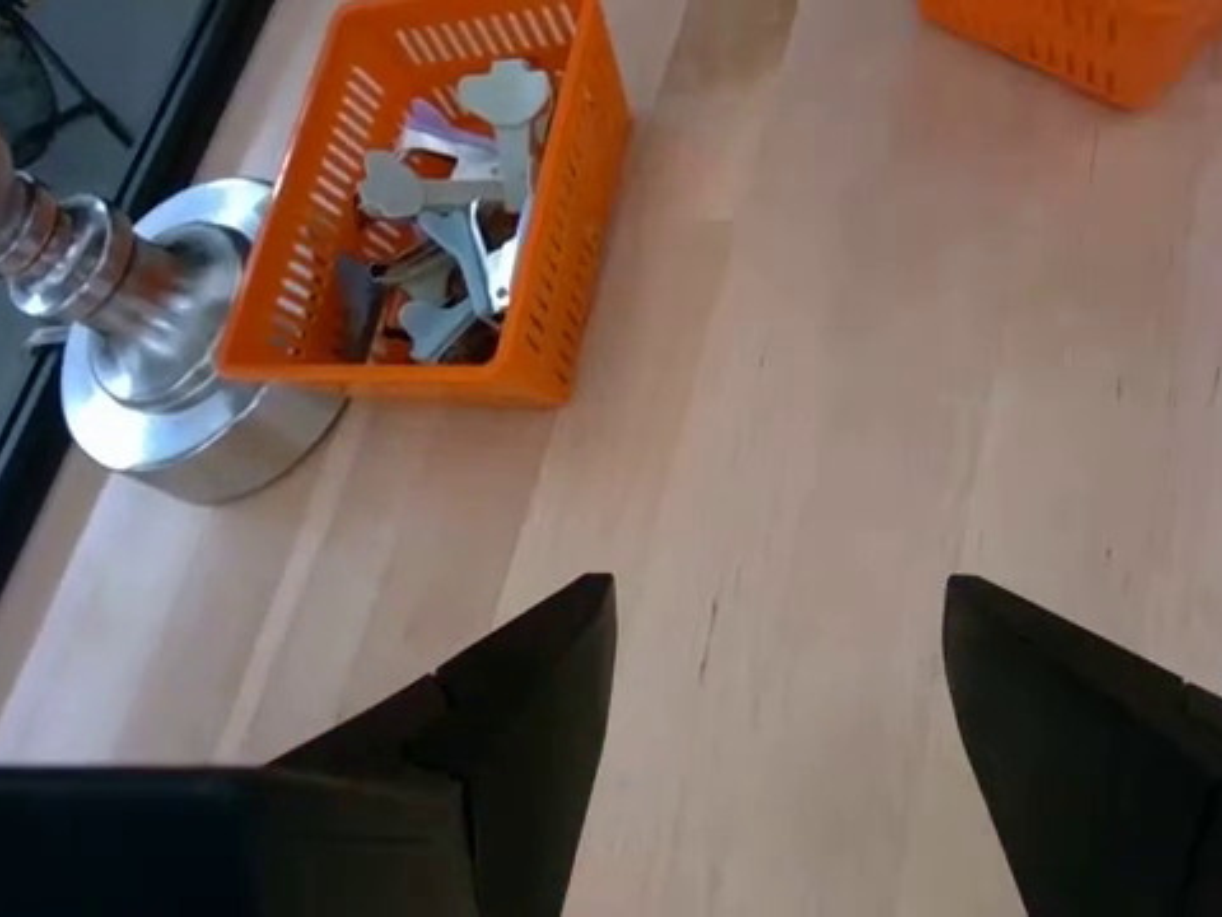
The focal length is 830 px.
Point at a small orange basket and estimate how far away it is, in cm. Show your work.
Location: (400, 49)
Edge pixels: (288, 161), (603, 231)
Size in the image = √((603 - 288)² + (231 - 161)²) = 323 px
Physical size ≈ 11.8 cm
Depth = focal length · physical size / size in the image = 830 · 11.8 / 323 = 30.3 cm
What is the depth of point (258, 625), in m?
0.305
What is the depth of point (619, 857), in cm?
23.7
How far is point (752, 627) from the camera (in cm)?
24.6
